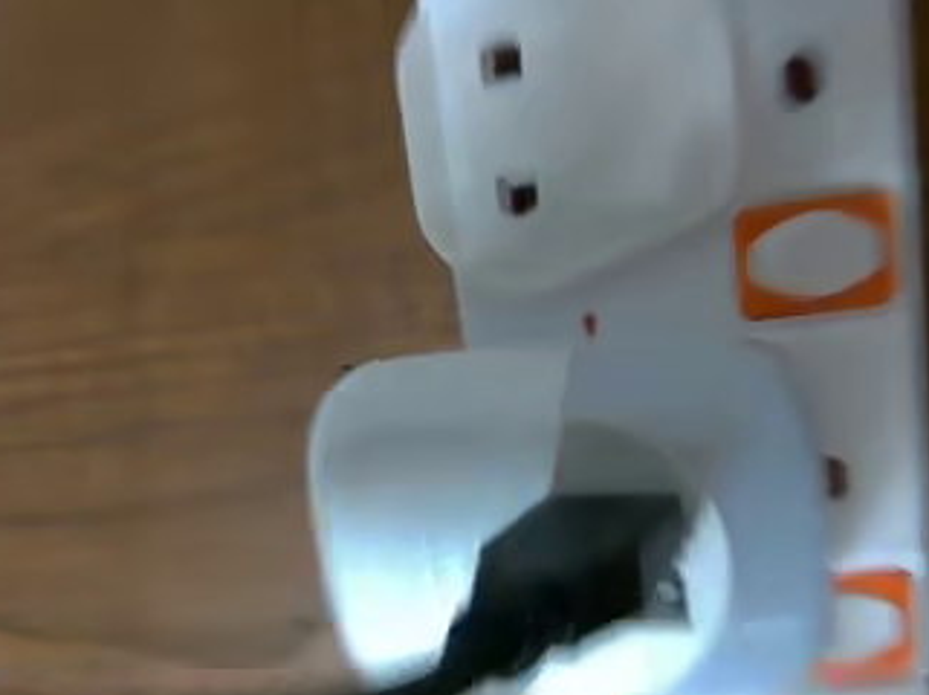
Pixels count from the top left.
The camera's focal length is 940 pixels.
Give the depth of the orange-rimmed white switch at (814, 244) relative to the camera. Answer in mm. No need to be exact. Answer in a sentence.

The camera is separated from the orange-rimmed white switch at (814, 244) by 128 millimeters.

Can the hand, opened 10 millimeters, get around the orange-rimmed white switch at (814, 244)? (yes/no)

No.

